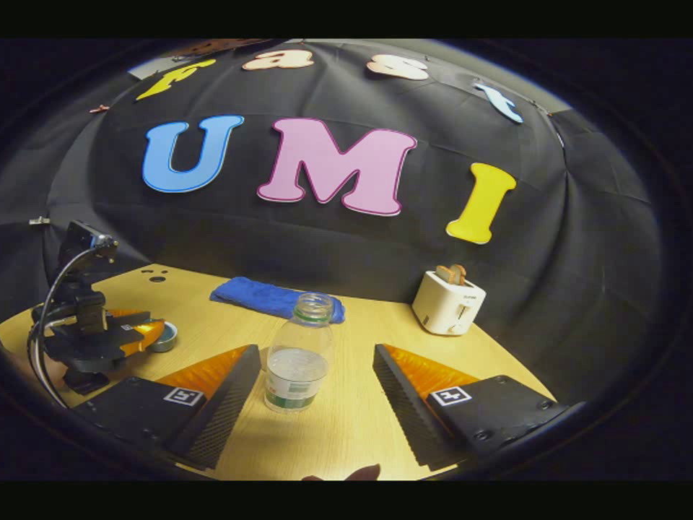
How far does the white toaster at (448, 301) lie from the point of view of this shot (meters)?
Roughly 0.512m.
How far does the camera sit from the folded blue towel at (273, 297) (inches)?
About 22.2in from the camera.
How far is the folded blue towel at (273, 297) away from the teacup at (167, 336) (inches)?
Somewhere around 12.2in.
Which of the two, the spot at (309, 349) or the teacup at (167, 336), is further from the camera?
The teacup at (167, 336) lies farther out.
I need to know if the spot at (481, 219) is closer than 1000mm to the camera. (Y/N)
Y
